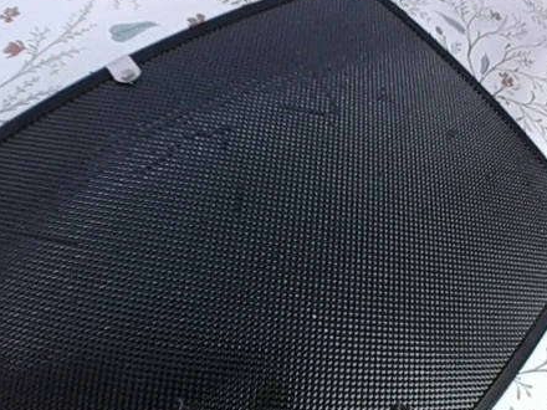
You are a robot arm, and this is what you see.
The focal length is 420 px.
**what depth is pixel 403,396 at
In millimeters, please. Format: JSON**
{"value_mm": 128}

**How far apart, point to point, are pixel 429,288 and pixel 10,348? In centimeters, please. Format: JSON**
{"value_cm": 14.7}

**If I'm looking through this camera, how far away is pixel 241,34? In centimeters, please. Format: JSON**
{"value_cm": 18.2}

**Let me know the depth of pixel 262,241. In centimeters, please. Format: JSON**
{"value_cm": 14.4}

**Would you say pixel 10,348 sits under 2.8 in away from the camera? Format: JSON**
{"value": false}

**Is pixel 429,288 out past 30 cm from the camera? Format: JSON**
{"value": false}

